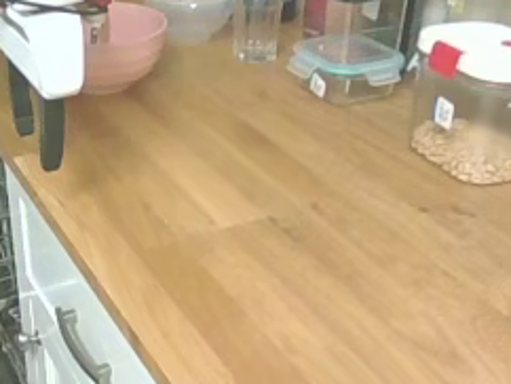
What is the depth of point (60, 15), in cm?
71.0
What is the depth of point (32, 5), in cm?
69.5
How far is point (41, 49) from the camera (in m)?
0.705
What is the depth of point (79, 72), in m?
0.728
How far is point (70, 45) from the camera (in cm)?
71.6
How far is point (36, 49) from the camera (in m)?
0.706
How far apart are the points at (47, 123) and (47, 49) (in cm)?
9.9
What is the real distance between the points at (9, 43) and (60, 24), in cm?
11.1
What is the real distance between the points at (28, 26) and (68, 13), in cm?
3.8
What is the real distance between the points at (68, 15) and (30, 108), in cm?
18.8
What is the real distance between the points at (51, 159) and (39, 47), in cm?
14.6
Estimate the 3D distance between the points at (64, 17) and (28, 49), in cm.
5.4
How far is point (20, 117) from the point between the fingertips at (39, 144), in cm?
4.4
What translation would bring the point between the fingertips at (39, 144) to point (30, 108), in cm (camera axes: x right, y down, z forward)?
-1.3, -4.0, 2.2
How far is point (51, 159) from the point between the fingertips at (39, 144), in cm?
4.8
